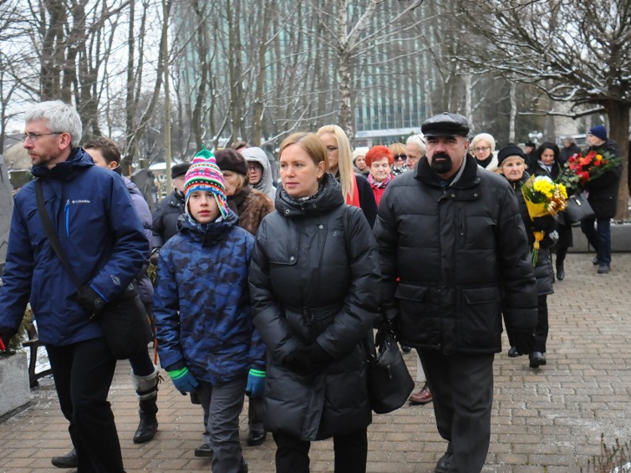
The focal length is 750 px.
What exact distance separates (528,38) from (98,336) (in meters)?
11.4

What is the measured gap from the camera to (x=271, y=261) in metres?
3.71

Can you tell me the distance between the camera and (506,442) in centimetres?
496

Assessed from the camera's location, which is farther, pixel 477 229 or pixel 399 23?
pixel 399 23

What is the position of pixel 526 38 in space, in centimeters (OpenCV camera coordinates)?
(378, -355, 1353)

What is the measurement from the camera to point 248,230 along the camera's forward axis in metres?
5.22

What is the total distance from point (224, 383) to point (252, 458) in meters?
1.08

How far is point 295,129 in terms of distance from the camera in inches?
1294

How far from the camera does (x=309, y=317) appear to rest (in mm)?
3658

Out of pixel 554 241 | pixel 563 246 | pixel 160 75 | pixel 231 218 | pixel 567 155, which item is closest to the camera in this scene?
pixel 231 218

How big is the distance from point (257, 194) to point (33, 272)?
5.69 ft

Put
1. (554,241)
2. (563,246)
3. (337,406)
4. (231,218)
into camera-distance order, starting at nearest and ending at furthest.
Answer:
1. (337,406)
2. (231,218)
3. (554,241)
4. (563,246)

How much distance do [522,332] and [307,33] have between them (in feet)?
66.0

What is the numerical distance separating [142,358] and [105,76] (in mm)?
13837

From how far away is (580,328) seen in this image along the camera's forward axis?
835 centimetres

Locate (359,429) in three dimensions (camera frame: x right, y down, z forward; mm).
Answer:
(217, 945, 3691)

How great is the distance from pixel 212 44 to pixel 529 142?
56.7 feet

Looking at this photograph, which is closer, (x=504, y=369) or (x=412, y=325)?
(x=412, y=325)

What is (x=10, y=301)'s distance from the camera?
4212mm

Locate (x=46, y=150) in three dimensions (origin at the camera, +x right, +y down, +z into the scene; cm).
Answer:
(-149, -48, 416)

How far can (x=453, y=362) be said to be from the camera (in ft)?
13.6

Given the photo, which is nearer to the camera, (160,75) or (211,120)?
(160,75)

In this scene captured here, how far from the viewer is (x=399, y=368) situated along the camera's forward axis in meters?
3.81
